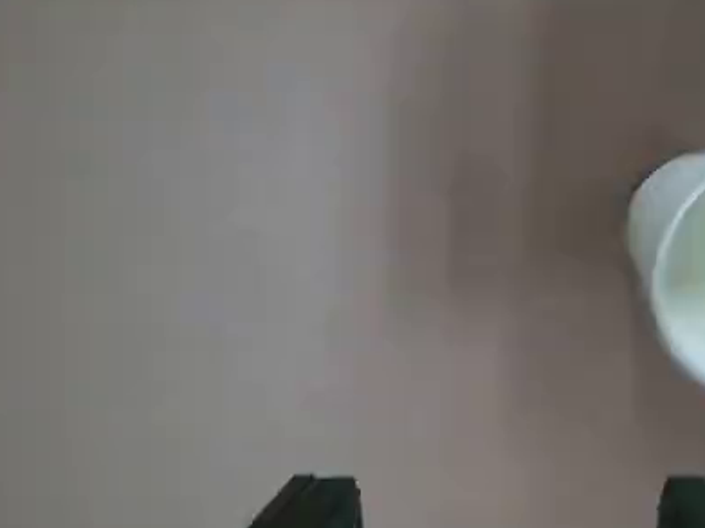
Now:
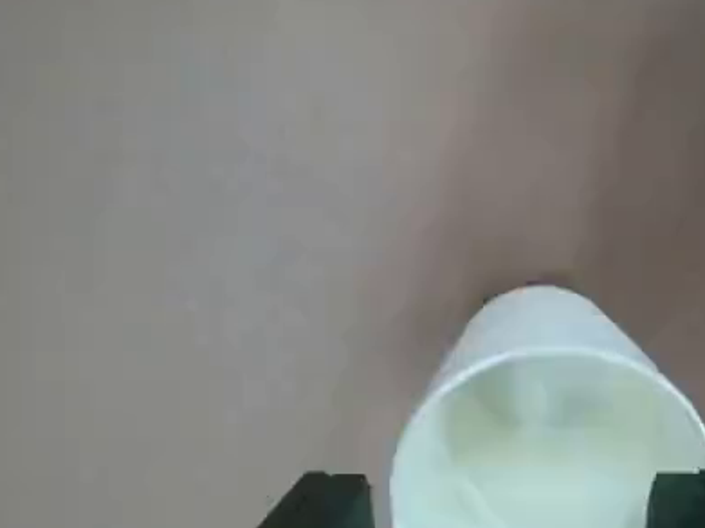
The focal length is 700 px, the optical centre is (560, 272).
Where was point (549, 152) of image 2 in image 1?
[664, 42]
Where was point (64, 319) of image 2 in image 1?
[297, 277]
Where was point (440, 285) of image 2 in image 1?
[598, 176]
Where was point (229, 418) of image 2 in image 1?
[445, 332]
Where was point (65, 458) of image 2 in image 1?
[318, 397]
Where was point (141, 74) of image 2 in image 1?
[326, 52]
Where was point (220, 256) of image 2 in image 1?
[415, 193]
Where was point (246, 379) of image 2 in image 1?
[453, 294]
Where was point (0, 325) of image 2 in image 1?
[248, 293]
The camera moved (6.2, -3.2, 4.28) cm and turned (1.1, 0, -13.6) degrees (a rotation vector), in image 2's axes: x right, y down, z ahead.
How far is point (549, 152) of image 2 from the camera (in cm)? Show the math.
Match in image 1: (664, 42)
Lens distortion: small
With the camera's turn undone = (664, 42) rotated by (-1.1, 0, 13.6) degrees = (713, 87)
Parallax in x = 713 - 549 = 164 px
Pixels from centre = 713 - 560 = 153 px
Depth = (focal length * move right - pixels from centre * move ahead) / parallax = (700 * 6.2 - 153 * 4.28) / 164 = (4340 - 654.84) / 164 = 3685.16 / 164 = 22.5 cm
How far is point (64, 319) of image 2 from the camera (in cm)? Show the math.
Match in image 1: (297, 277)
Lens distortion: too large to triangulate
Depth by eye ~ 22.4 cm
